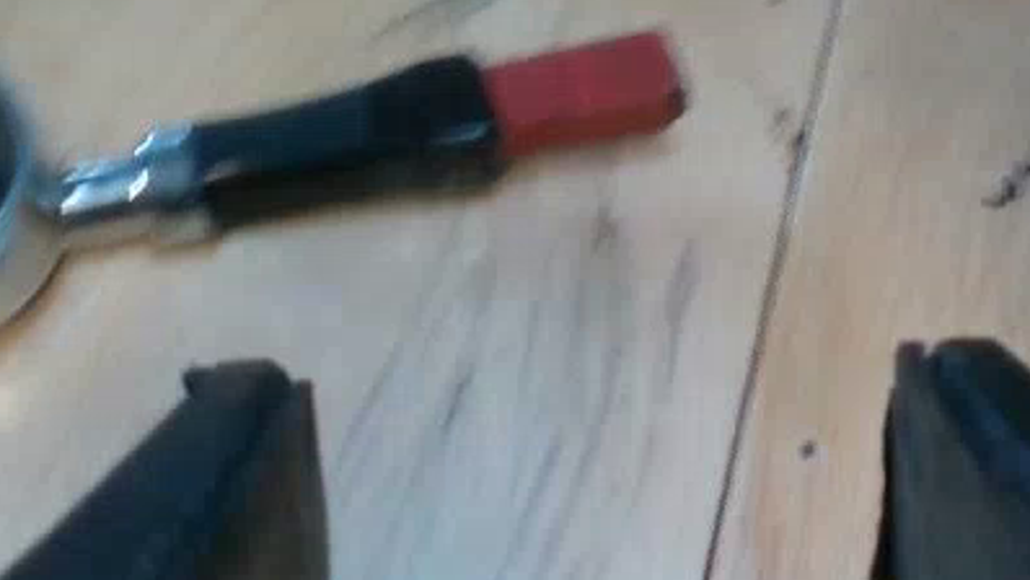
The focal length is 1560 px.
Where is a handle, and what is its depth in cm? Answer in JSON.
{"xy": [420, 128], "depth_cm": 37.1}
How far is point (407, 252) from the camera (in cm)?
38.0
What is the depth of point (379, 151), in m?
0.368
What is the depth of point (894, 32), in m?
0.428
